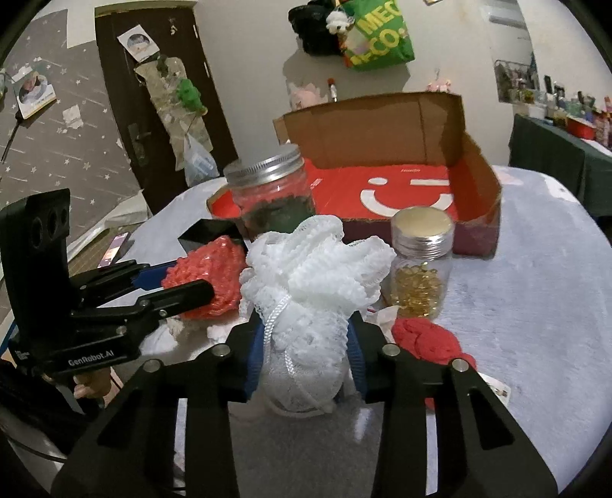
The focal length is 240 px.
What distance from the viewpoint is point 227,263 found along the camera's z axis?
0.559 feet

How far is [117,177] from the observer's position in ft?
2.786

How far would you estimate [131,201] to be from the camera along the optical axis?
3.064 feet

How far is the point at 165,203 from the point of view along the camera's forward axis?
116.0cm

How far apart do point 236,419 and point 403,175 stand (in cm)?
39.8

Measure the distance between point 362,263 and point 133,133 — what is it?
1.370 metres

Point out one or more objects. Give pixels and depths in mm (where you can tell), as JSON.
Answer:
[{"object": "red soft cloth", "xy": [424, 339], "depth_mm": 112}, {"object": "red net", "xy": [220, 263]}, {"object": "white mesh bath pouf", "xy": [314, 268]}]

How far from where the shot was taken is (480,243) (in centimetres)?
16.8

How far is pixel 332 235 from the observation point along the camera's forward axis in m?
0.110

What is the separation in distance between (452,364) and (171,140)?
58.40 inches

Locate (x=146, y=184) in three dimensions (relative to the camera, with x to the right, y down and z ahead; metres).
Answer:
(-0.846, -0.323, 1.037)

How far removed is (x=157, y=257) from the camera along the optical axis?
361 mm

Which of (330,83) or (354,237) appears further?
(330,83)

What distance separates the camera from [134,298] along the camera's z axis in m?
0.268

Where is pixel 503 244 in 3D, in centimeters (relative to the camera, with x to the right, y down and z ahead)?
(20.6, 0.0, 18.0)

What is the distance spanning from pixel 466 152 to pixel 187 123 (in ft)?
4.691

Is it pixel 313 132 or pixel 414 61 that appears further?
pixel 414 61

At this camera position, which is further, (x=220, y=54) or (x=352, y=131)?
(x=220, y=54)
